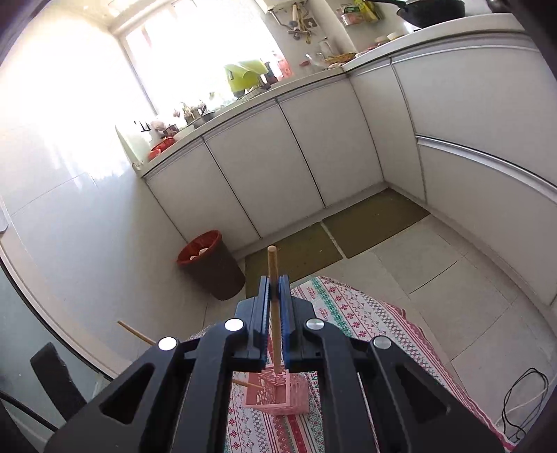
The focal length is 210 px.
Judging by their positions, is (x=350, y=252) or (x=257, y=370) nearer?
(x=257, y=370)

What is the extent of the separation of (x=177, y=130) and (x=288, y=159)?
3.129 ft

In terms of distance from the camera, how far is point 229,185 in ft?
3.462

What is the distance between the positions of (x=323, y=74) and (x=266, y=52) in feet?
2.474

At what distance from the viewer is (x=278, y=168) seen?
1042 mm

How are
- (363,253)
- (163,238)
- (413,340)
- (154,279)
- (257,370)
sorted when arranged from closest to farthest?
(257,370)
(413,340)
(154,279)
(363,253)
(163,238)

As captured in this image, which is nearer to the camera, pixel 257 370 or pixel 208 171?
pixel 257 370

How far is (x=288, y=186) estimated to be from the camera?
3.580 ft

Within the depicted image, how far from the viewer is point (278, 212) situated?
1157 millimetres

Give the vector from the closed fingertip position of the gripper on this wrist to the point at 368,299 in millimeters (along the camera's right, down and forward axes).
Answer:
(203, 113, 290)

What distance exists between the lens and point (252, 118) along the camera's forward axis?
913 millimetres

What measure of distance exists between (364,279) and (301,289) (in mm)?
380

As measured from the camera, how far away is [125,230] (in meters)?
0.714

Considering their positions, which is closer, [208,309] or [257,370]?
[257,370]

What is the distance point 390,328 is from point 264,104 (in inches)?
39.12

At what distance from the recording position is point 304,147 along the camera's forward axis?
100.2 centimetres

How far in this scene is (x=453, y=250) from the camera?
0.622 metres

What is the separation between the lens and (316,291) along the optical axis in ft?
1.627

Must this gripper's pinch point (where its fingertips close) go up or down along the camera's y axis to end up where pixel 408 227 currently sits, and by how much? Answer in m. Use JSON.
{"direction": "up", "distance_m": 0.053}

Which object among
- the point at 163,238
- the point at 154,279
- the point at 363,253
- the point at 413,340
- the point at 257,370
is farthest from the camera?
the point at 163,238

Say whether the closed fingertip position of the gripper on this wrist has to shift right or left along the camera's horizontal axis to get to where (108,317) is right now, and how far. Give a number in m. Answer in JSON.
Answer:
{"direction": "left", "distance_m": 0.500}

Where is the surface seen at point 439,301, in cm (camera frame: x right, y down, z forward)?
(54.1, 23.3, 51.8)

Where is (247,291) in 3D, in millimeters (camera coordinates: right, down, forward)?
(-135, 303, 1032)

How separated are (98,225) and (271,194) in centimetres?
82.7

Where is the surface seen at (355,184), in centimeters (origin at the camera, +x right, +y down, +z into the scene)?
(45.7, -25.7, 112.9)

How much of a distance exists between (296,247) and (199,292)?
57.8cm

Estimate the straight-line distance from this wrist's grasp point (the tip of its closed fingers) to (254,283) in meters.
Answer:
0.968
